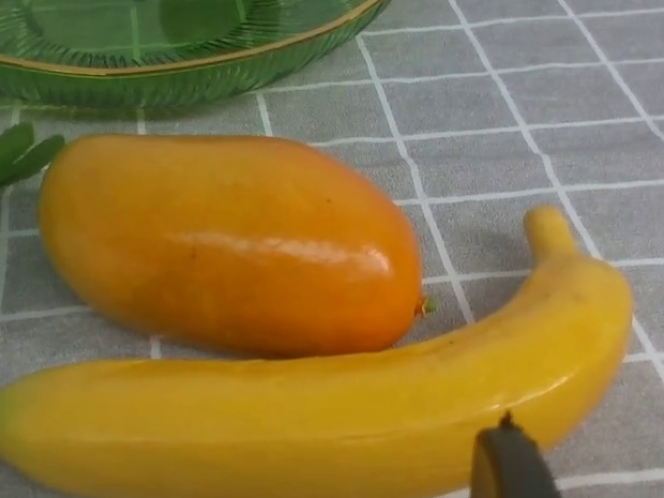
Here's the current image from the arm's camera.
**I want to know how far the spot at pixel (217, 109) is from the camera. (in centimetres)**
approximately 38.3 centimeters

**Of the spot at pixel (470, 199) and the spot at pixel (410, 480), which one is farther from the camera?**
the spot at pixel (470, 199)

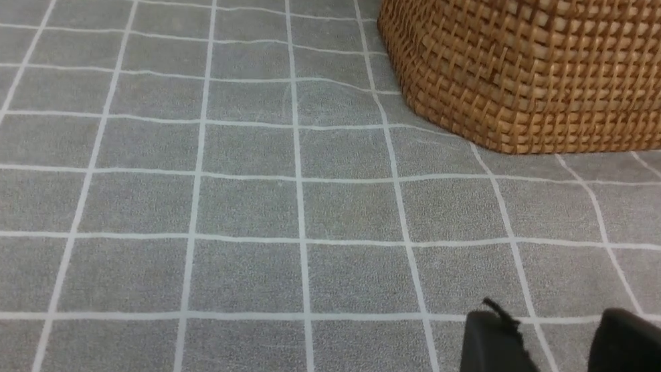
**I want to know how far the basket seen at (552, 54) is from the camera. (in centimetres)**
approximately 29.3 centimeters

**Of the spot at pixel (120, 29) and the spot at pixel (74, 300), which one is farther from the camera?**
the spot at pixel (120, 29)

